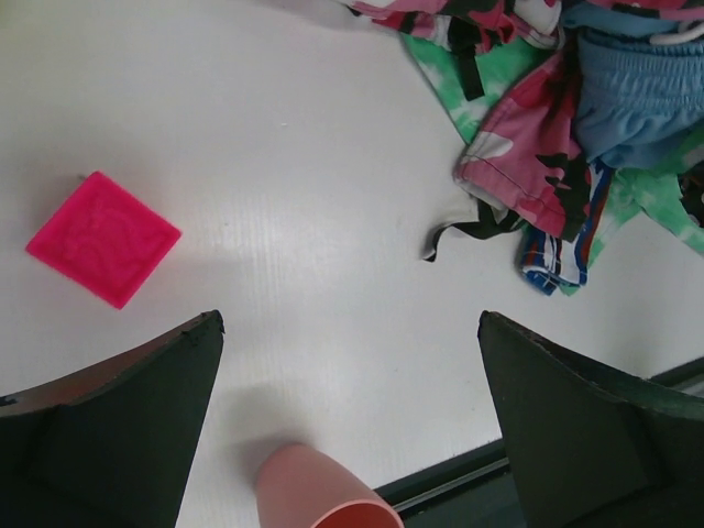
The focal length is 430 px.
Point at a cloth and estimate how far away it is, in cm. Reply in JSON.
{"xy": [641, 103], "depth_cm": 37.0}
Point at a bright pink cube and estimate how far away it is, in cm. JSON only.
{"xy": [106, 241], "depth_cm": 21.7}
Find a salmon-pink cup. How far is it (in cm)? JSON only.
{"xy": [306, 490], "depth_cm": 25.4}
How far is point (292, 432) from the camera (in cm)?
32.6
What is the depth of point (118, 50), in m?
0.25
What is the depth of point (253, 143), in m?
0.29
